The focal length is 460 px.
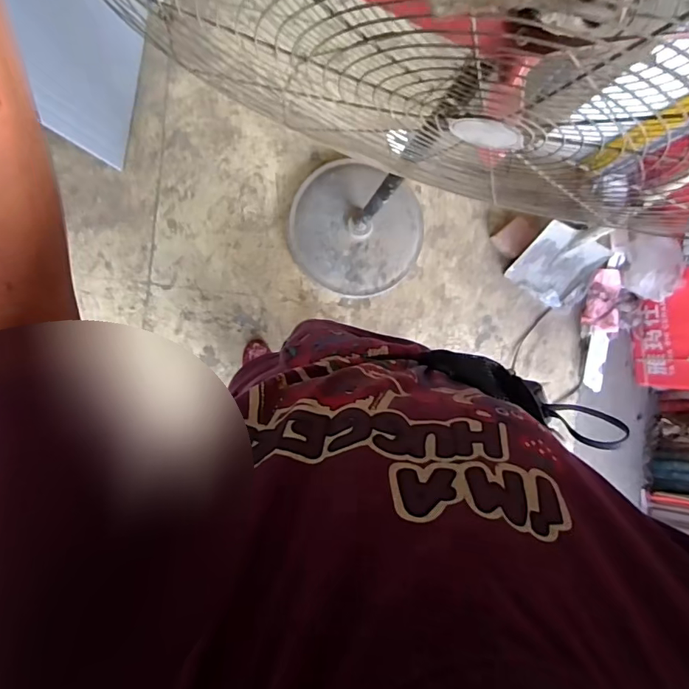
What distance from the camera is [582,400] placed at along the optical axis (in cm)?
152.1

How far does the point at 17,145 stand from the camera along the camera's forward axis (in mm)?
187

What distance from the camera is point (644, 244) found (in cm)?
144.8

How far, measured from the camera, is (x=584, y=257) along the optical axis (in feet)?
4.680

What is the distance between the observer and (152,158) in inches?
52.16

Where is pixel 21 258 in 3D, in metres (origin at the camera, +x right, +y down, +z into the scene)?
(-0.150, -0.040, 0.215)

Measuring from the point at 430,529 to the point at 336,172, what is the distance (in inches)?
50.36

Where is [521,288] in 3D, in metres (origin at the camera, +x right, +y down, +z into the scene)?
(0.577, -0.181, 1.501)

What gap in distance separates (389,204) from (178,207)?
62.5 centimetres

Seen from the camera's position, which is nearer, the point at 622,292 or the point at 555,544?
the point at 555,544

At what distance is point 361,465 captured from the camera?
0.258m

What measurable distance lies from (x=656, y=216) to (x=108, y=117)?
5.286 feet

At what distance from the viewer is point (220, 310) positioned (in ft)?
4.508

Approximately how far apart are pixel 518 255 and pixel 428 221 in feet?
0.986

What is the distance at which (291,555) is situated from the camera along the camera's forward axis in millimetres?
206

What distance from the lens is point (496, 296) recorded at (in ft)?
4.929

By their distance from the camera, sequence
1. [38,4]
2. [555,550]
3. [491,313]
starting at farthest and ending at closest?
[491,313] > [38,4] > [555,550]

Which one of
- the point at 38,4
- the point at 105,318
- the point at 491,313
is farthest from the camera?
the point at 491,313

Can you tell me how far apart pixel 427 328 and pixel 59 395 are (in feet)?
3.632

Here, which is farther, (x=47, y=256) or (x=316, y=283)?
(x=316, y=283)

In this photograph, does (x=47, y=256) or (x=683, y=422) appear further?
(x=683, y=422)

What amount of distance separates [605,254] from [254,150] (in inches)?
44.00

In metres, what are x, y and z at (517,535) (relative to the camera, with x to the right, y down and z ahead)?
(0.086, 0.095, 0.229)
